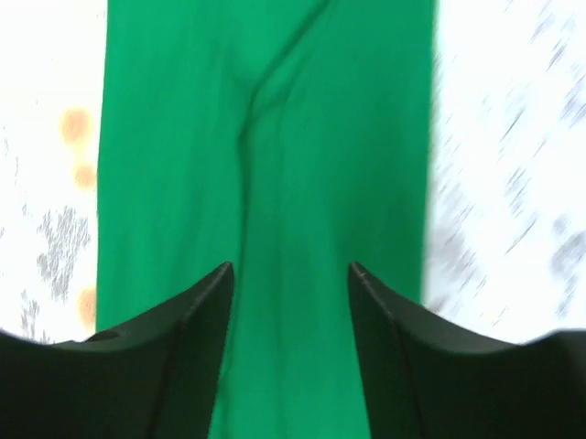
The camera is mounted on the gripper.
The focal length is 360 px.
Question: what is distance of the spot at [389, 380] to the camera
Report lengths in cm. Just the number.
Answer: 9

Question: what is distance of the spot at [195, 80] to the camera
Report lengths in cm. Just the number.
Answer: 25

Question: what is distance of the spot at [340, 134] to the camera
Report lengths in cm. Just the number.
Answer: 23

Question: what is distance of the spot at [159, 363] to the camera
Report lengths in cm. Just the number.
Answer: 7

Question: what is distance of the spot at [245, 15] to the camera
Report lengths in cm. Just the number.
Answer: 23

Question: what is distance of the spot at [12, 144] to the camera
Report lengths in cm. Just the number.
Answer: 30

